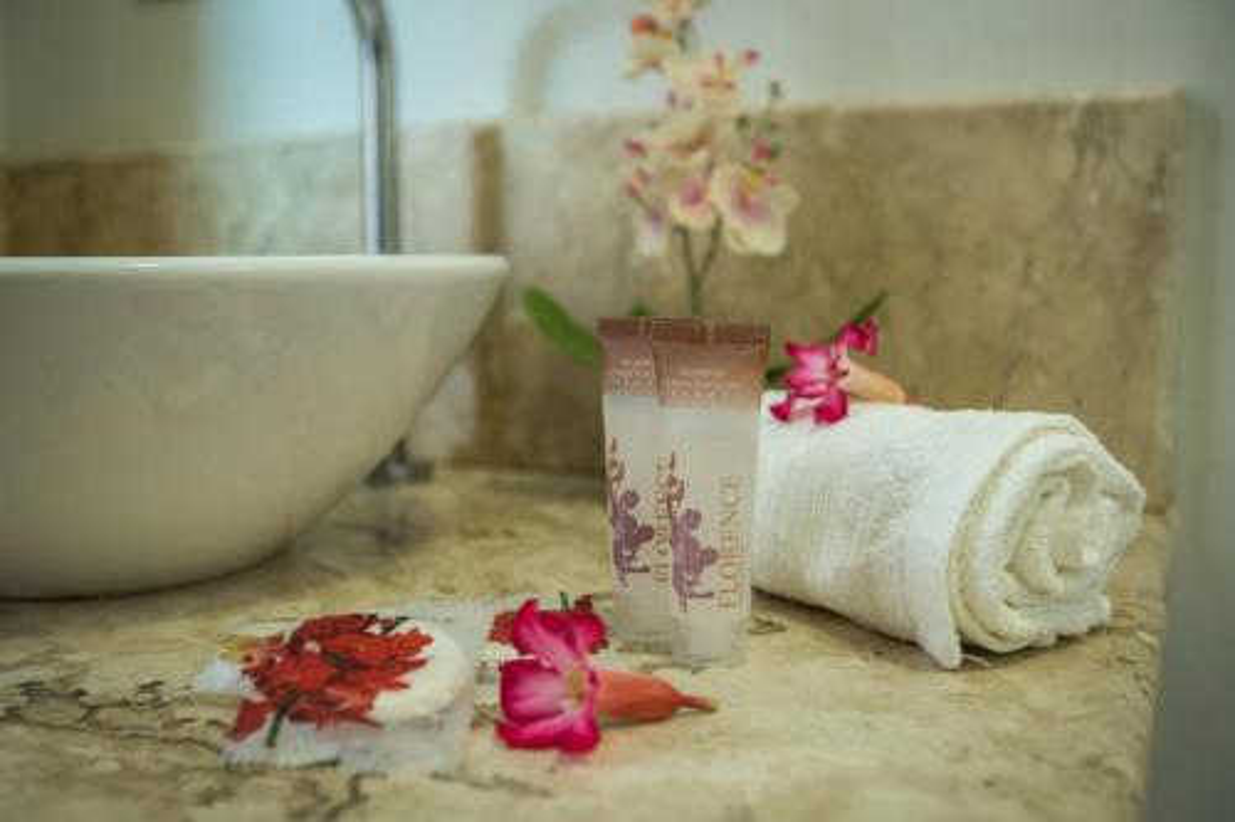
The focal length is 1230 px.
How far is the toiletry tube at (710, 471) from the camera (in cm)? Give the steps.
Opposite edges: (710, 322), (710, 663)
Actual span ≈ 16.0 cm
Span in pixels = 663 − 322 = 341 px
Depth = focal length × actual span / span in pixels = 1230 × 16.0 / 341 = 57.7 cm
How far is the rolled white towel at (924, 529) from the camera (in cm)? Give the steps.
Opposite edges: (755, 529), (1140, 529)
Actual span ≈ 19.2 cm
Span in pixels = 1140 − 755 = 385 px
Depth = focal length × actual span / span in pixels = 1230 × 19.2 / 385 = 61.3 cm
